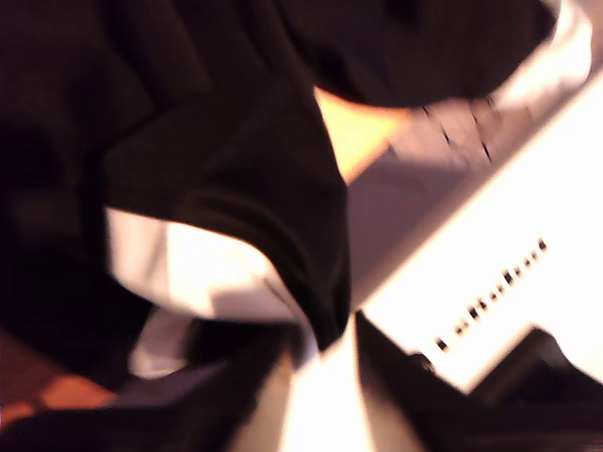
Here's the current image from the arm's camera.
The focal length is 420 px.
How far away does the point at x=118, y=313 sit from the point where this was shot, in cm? 20.1cm
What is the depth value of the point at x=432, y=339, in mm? 306mm
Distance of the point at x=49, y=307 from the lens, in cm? 19.3cm
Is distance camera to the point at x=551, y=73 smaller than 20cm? No
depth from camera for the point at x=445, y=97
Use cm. 24.5cm
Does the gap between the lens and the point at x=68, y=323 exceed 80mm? Yes
